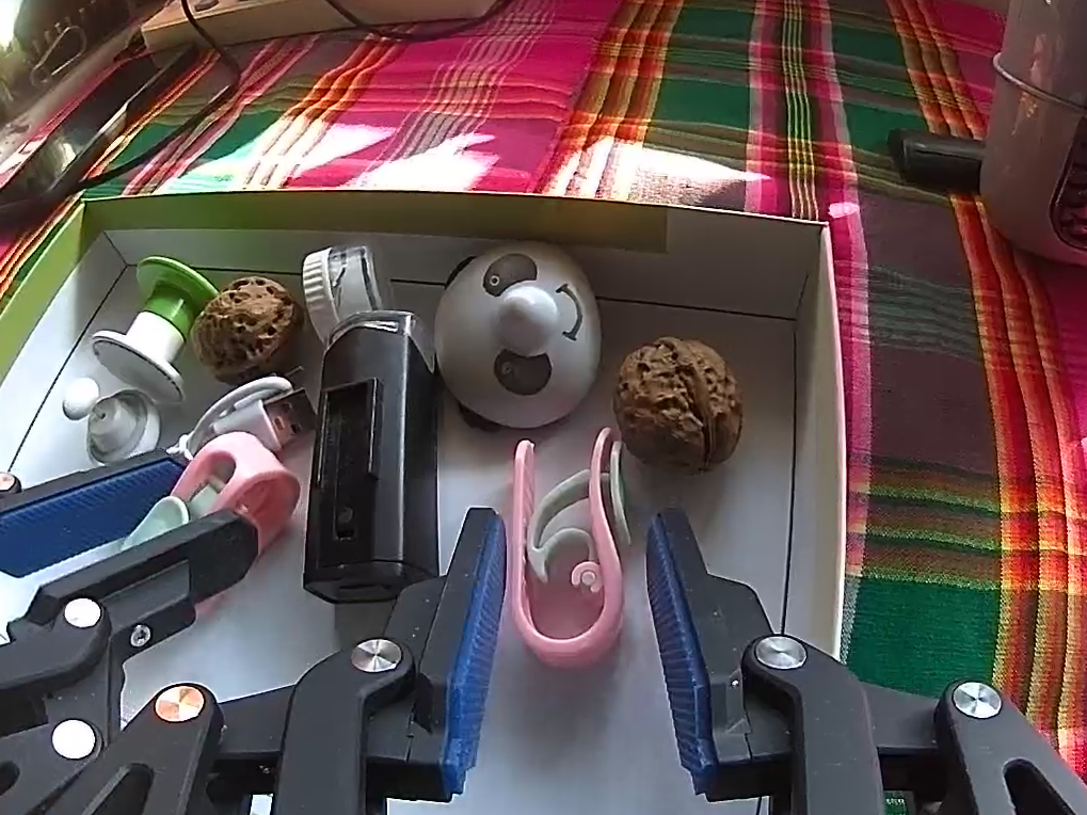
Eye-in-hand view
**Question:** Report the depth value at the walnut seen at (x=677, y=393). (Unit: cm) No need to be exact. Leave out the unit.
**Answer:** 13

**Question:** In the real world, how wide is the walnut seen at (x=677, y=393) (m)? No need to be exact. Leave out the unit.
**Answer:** 0.03

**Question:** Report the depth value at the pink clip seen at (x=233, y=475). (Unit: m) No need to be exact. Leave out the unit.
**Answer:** 0.14

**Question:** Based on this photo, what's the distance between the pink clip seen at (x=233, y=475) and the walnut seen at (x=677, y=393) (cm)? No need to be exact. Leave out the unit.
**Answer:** 10

